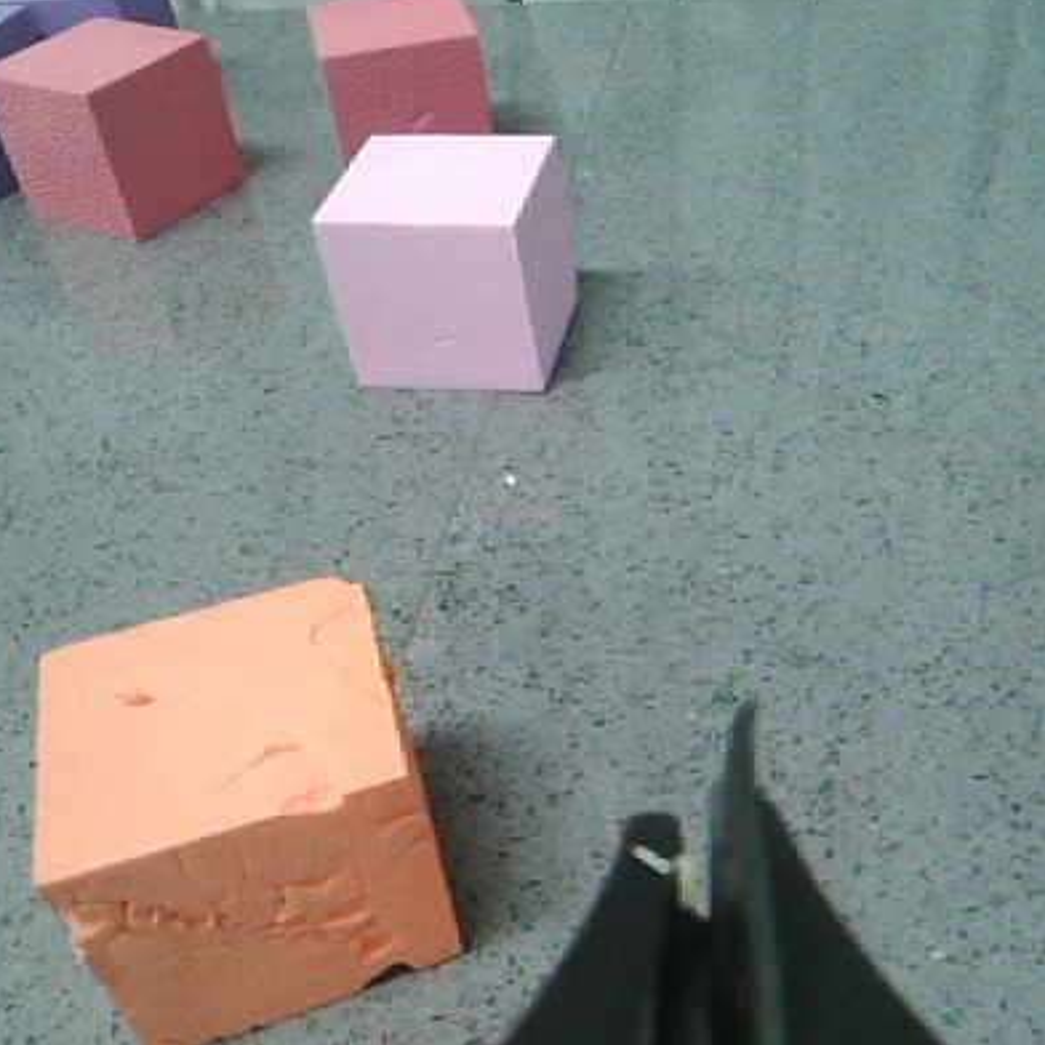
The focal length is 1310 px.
### Looking at the picture, what's the actual width of the pink cube seen at (443, 233), in mm?
84 mm

### Check which of the big orange cube seen at (238, 859) and the pink cube seen at (443, 233) is farther from the camera.
the pink cube

### How far is the big orange cube seen at (238, 859) away from the pink cube seen at (443, 233), in mm?
215 mm

